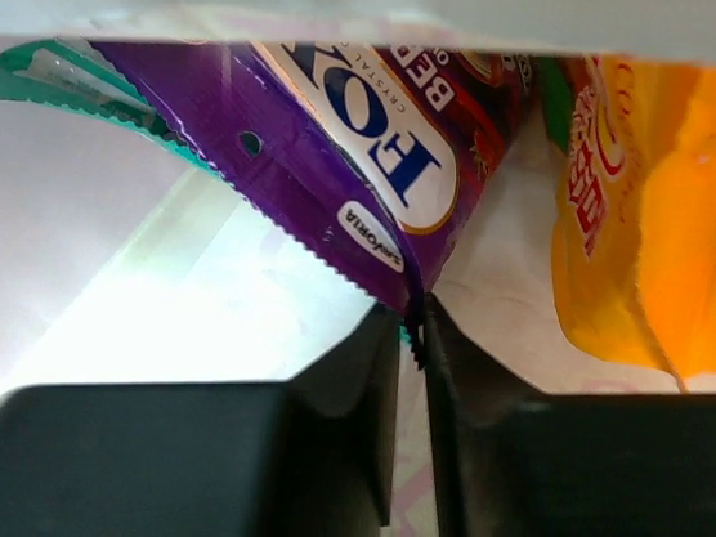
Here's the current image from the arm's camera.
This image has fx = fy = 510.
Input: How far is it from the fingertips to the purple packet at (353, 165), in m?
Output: 0.049
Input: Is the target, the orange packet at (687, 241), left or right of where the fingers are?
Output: right
